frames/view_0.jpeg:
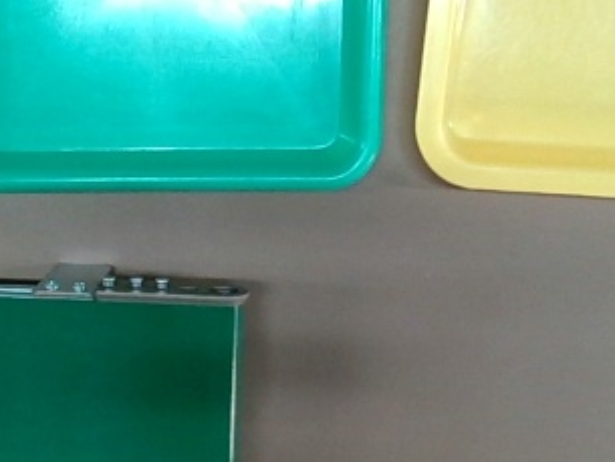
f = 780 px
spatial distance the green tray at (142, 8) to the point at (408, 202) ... 188 mm
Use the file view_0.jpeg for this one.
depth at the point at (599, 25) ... 461 mm
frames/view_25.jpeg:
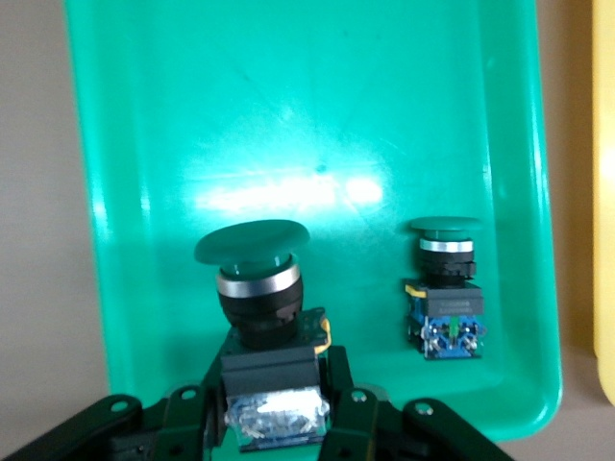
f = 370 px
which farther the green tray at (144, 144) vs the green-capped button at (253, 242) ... the green tray
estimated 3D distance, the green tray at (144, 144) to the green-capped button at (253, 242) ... 121 mm
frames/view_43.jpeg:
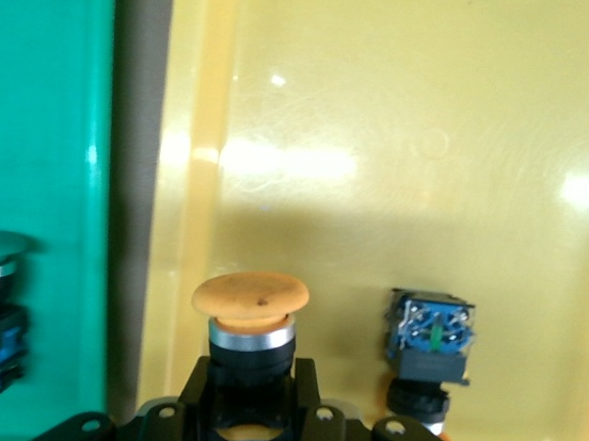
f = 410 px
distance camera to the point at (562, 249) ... 226 mm
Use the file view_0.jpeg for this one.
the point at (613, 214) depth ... 482 mm
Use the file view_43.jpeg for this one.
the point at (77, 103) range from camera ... 208 mm
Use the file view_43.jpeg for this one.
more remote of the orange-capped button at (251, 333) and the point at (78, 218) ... the point at (78, 218)
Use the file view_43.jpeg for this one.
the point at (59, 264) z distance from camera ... 213 mm
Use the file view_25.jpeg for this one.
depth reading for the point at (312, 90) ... 223 mm
